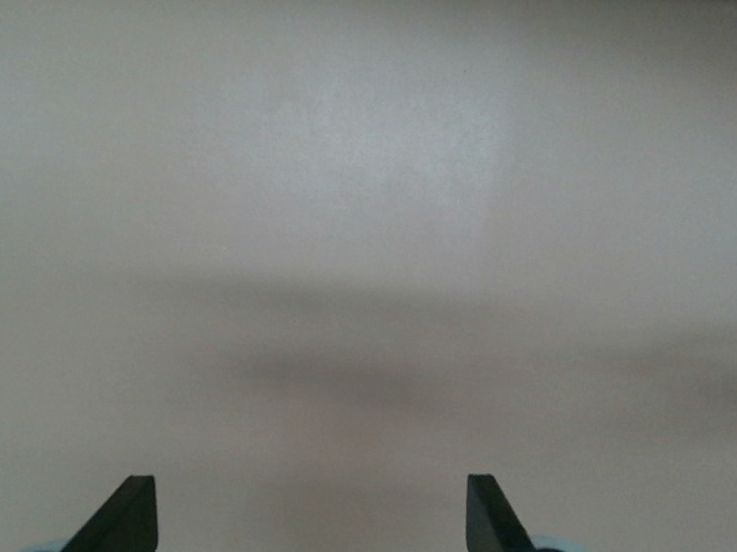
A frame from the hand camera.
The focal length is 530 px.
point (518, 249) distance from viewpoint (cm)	55
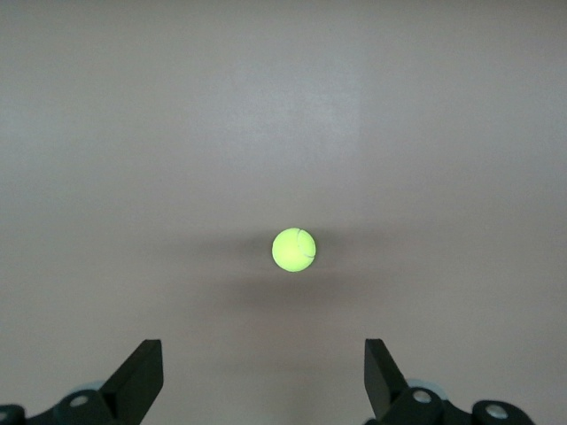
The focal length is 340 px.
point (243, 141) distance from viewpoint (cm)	53
